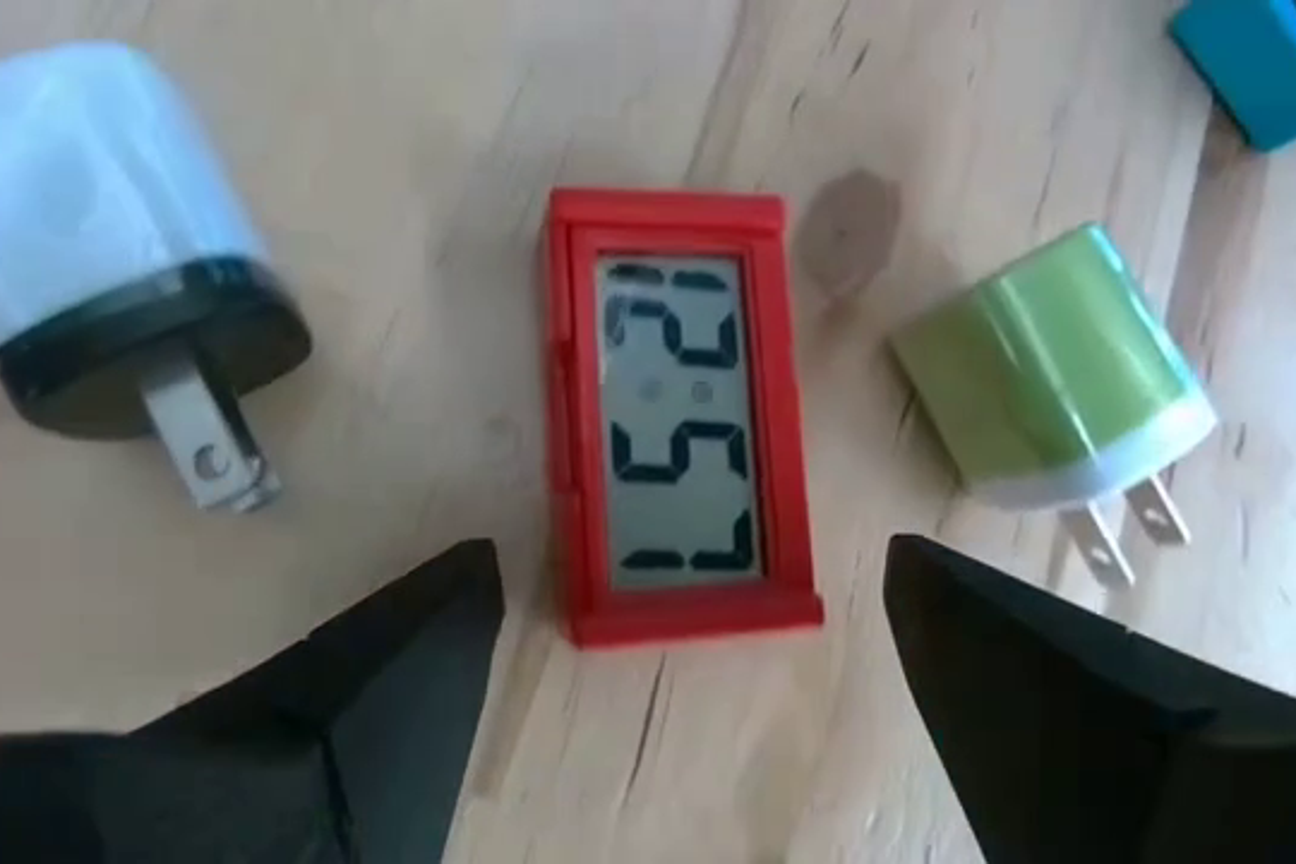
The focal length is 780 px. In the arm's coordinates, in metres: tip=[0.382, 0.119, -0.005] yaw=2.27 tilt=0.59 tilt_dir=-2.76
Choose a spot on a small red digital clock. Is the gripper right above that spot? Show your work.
Small red digital clock: pixel (678, 418)
Spot straight below the gripper: (708, 562)
Offset right in the picture ≈ -0.007 m
Offset up in the picture ≈ 0.019 m
Picture right, in the arm's axes = (cos(yaw), sin(yaw)) = (cos(2.27), sin(2.27)) = (-0.644, 0.765)
Picture up, in the arm's axes = (-sin(yaw), cos(yaw)) = (-0.765, -0.644)
Move = offset right × picture right + offset up × picture up = -0.007 × (-0.644, 0.765) + 0.019 × (-0.765, -0.644) = (-0.010, -0.018) m
Target = tip + move = (0.382, 0.119) + (-0.010, -0.018) = (0.372, 0.101) m
Distance to move = √((-0.010)² + (-0.018)²) = 0.021 m
Lined up (within 0.02 m)? 0.021 ≥ 0.02, so no
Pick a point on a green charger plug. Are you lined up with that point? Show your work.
Green charger plug: pixel (1050, 361)
Spot straight below the gripper: (708, 562)
Offset right in the picture ≈ 0.038 m
Offset up in the picture ≈ 0.025 m
Picture right, in the arm's axes = (cos(yaw), sin(yaw)) = (cos(2.27), sin(2.27)) = (-0.644, 0.765)
Picture up, in the arm's axes = (-sin(yaw), cos(yaw)) = (-0.765, -0.644)
Move = offset right × picture right + offset up × picture up = 0.038 × (-0.644, 0.765) + 0.025 × (-0.765, -0.644) = (-0.044, 0.013) m
Target = tip + move = (0.382, 0.119) + (-0.044, 0.013) = (0.338, 0.132) m
Distance to move = √((-0.044)² + 0.013²) = 0.046 m
Lined up (within 0.02 m)? 0.046 ≥ 0.02, so no
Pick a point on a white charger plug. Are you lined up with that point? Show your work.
White charger plug: pixel (92, 241)
Spot straight below the gripper: (708, 562)
Offset right in the picture ≈ -0.070 m
Offset up in the picture ≈ 0.029 m
Picture right, in the arm's axes = (cos(yaw), sin(yaw)) = (cos(2.27), sin(2.27)) = (-0.644, 0.765)
Picture up, in the arm's axes = (-sin(yaw), cos(yaw)) = (-0.765, -0.644)
Move = offset right × picture right + offset up × picture up = -0.070 × (-0.644, 0.765) + 0.029 × (-0.765, -0.644) = (0.023, -0.072) m
Target = tip + move = (0.382, 0.119) + (0.023, -0.072) = (0.405, 0.047) m
Distance to move = √(0.023² + (-0.072)²) = 0.076 m
Lined up (within 0.02 m)? 0.076 ≥ 0.02, so no
